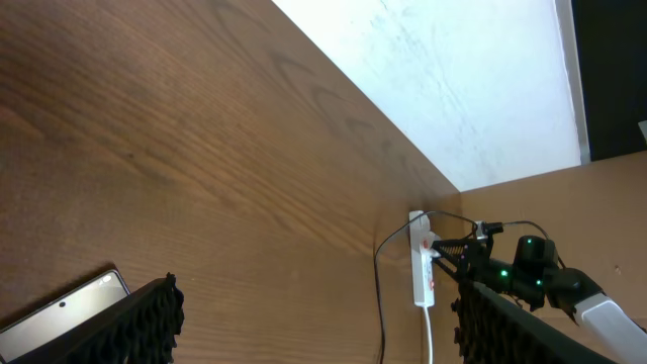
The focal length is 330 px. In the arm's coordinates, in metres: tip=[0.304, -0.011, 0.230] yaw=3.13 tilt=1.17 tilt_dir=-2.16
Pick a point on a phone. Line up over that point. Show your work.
Phone: at (30, 333)
Where the gripper would land: (56, 313)
Error right in the image ≈ -0.010 m
Error up in the image ≈ -0.012 m
Image right, in the arm's axes = (cos(yaw), sin(yaw)) = (cos(3.13), sin(3.13)) = (-1.000, 0.012)
Image up, in the arm's axes = (-sin(yaw), cos(yaw)) = (-0.012, -1.000)
Move = error right × image right + error up × image up = -0.010 × (-1.000, 0.012) + (-0.012) × (-0.012, -1.000) = (0.010, 0.012) m
New position = tip + move = (0.304, -0.011) + (0.010, 0.012) = (0.314, 0.001) m
Distance to move = √(0.010² + 0.012²) = 0.016 m
Lined up already (within 0.02 m)? 0.016 < 0.02, so yes
